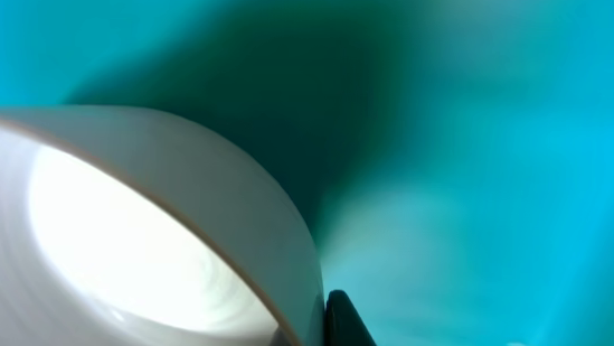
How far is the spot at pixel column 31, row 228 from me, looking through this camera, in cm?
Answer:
Depth: 12.0 centimeters.
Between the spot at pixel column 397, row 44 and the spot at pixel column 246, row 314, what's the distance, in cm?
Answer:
Approximately 9.8 centimeters.
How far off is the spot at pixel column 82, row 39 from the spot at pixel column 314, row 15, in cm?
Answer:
The distance is about 7.3 centimeters.
